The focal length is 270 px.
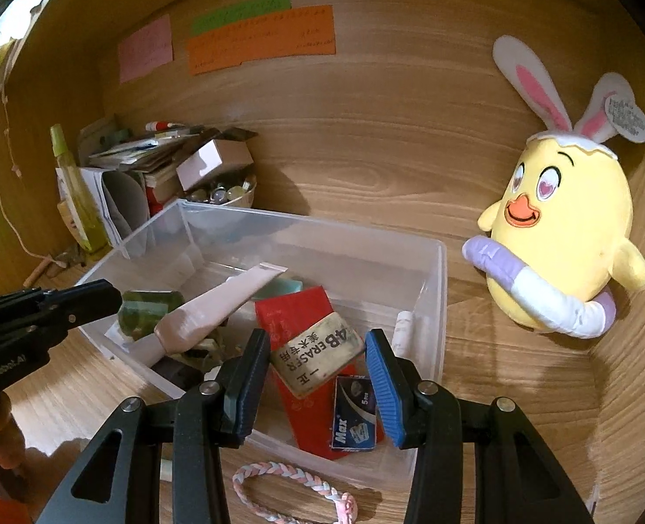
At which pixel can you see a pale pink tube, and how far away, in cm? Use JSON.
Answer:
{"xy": [215, 308], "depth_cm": 19.1}

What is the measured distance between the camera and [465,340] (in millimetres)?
200

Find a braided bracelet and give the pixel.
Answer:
[294, 495]

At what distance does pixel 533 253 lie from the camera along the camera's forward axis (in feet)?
0.498

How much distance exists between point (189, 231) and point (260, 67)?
0.701 feet

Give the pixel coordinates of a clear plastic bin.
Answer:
[433, 295]

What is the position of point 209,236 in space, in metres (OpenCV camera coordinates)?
(-0.116, -0.026, 0.261)

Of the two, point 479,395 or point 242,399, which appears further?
point 479,395

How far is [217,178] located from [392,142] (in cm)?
21.2

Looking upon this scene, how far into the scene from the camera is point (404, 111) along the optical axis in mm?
248

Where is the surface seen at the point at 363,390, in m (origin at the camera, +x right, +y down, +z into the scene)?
(0.026, 0.082, 0.158)

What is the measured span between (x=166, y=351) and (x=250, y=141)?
0.279 m

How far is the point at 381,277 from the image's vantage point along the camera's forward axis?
0.716 ft

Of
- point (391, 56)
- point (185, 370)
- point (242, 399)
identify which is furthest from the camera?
point (391, 56)

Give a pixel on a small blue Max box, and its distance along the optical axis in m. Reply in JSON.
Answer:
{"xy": [355, 422], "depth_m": 0.143}

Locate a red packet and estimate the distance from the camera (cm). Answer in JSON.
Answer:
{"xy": [294, 312], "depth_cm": 19.4}

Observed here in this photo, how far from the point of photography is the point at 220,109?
30.5 centimetres

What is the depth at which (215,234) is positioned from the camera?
0.255m

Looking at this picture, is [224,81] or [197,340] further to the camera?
[224,81]

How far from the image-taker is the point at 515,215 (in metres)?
0.175

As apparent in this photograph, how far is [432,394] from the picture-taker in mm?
73

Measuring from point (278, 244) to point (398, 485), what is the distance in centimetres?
20.2

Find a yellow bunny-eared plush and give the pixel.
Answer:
(570,242)
